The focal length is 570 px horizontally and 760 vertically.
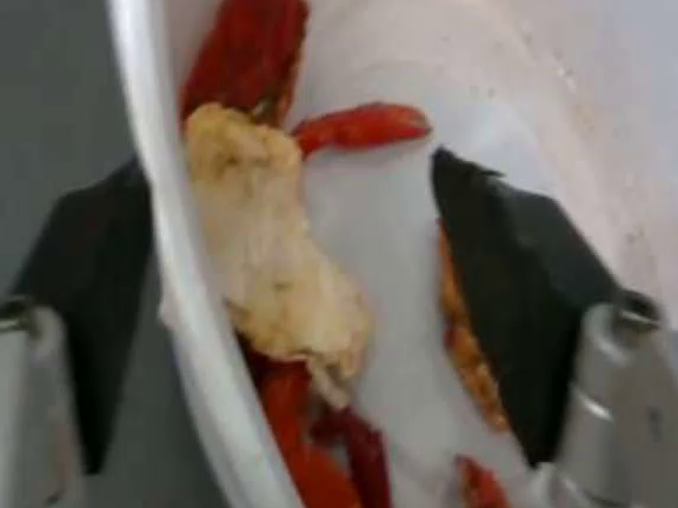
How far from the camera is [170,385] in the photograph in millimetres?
152

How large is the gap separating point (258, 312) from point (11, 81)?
0.298 ft

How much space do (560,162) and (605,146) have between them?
0.053 feet

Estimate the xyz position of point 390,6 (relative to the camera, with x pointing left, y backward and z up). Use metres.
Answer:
(-0.019, -0.218, 0.071)

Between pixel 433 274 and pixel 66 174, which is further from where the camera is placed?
pixel 433 274

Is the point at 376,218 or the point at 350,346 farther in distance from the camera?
the point at 376,218

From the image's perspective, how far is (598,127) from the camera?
226 millimetres

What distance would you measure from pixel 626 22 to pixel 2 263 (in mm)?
213

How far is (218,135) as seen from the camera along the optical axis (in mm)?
144

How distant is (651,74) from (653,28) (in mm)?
12

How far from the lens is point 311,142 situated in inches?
7.33

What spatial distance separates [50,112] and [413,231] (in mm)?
120

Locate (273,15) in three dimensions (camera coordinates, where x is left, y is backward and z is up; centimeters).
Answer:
(2.1, -17.5, 5.6)

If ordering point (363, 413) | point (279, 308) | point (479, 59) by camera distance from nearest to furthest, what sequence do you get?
point (279, 308) → point (363, 413) → point (479, 59)

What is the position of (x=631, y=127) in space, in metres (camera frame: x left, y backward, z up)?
(-0.105, -0.220, 0.035)

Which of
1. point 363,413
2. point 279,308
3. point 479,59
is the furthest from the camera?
point 479,59

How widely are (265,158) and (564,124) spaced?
13.2cm

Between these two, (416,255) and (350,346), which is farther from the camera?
(416,255)

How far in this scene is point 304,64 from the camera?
19.7 cm

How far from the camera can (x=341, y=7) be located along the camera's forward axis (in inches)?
8.24

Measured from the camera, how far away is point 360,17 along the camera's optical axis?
0.696 feet

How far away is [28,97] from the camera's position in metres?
0.155

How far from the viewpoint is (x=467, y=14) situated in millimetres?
228
